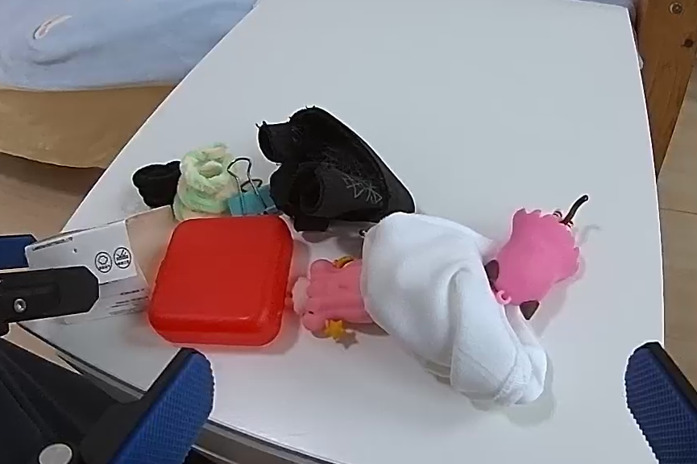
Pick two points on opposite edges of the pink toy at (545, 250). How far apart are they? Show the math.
Real size ≈ 3.4 cm
Edges: (510, 231), (577, 268)
Apparent size = √((577 - 510)² + (268 - 231)²) = 77 px
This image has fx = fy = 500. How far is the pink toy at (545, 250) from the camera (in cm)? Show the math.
Distance = focal length · real size / apparent size = 500 · 3.4 / 77 = 22.1 cm
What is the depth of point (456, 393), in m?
0.185
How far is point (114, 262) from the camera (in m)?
0.196
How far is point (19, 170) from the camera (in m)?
1.108
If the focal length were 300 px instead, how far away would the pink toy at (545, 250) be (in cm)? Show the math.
Distance = focal length · real size / apparent size = 300 · 3.4 / 77 = 13.2 cm
